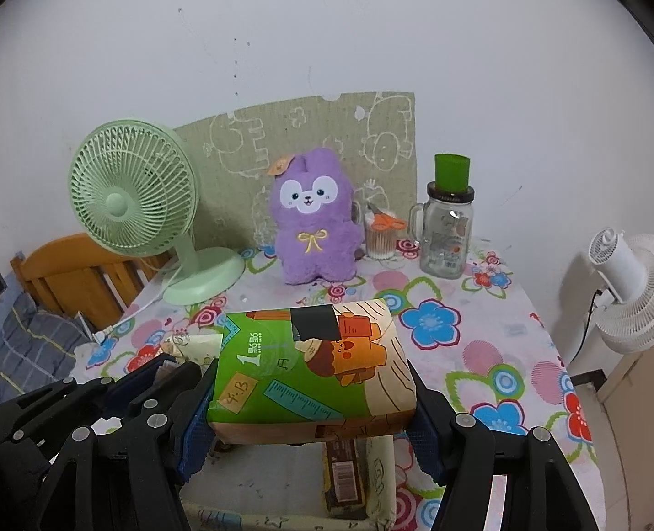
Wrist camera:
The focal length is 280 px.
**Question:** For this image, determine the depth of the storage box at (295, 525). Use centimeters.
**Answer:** 9.9 cm.

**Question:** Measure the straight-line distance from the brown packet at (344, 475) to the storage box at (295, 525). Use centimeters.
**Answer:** 6.1 cm.

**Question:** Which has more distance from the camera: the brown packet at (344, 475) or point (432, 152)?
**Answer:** Point (432, 152).

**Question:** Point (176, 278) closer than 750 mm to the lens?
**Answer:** Yes.

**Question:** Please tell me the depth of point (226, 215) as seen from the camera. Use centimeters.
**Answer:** 55.2 cm.

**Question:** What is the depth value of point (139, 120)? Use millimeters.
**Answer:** 258 mm.

